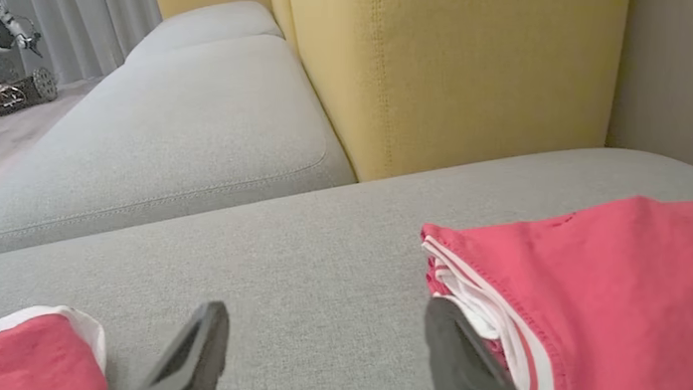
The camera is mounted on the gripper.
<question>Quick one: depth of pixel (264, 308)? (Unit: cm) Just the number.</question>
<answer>30.9</answer>
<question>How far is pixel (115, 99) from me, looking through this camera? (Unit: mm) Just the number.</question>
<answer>1036</answer>
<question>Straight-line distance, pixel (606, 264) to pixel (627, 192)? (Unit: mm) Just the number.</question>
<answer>169</answer>
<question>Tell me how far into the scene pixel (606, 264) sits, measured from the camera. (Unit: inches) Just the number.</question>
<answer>10.7</answer>
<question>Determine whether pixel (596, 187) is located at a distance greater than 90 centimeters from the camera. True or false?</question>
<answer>false</answer>
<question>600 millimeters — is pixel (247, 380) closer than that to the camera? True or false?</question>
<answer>true</answer>
